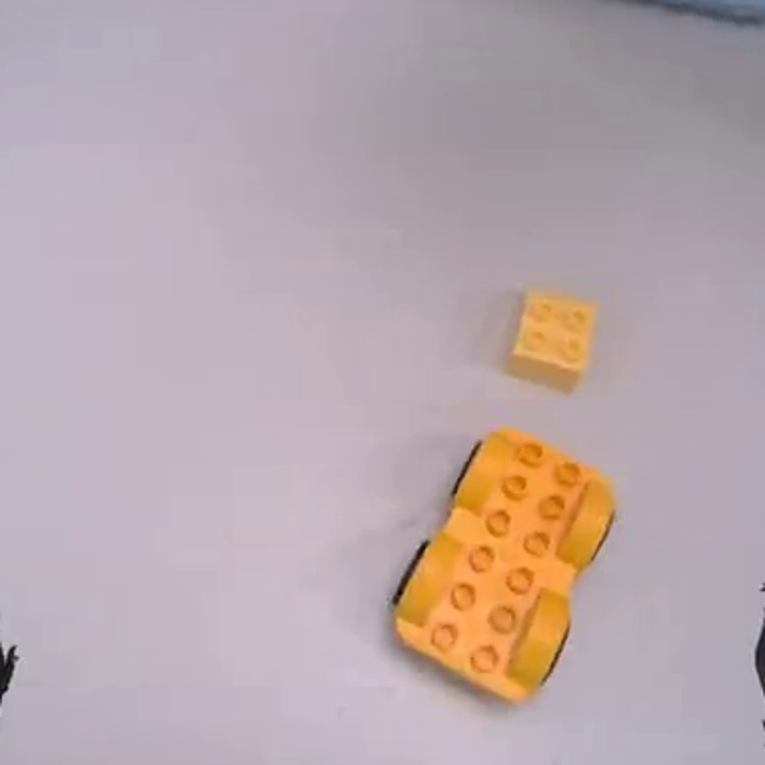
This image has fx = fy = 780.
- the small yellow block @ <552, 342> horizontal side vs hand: right
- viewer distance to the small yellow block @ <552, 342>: 0.343 m
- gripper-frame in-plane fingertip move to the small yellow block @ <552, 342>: right: 0.076 m / down: 0.078 m
